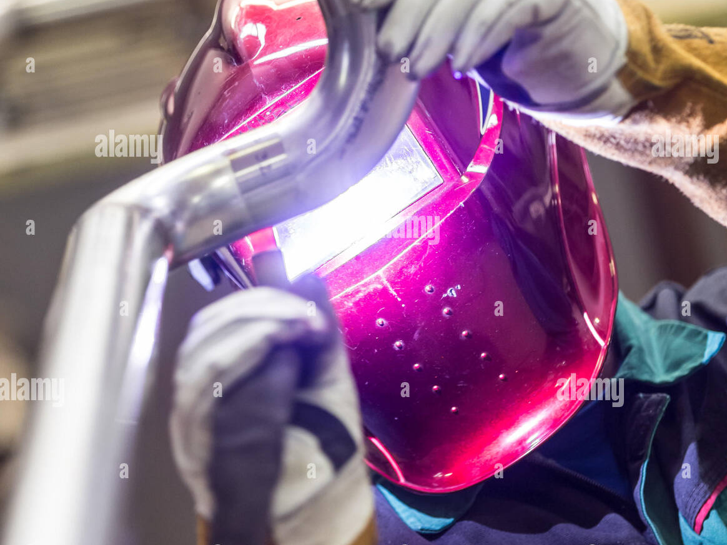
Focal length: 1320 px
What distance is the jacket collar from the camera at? 92.2 cm
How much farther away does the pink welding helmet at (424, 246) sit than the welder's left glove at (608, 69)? 14.4 cm
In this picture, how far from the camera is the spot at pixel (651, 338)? 96.1 cm
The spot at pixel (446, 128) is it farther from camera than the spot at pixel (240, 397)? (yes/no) yes
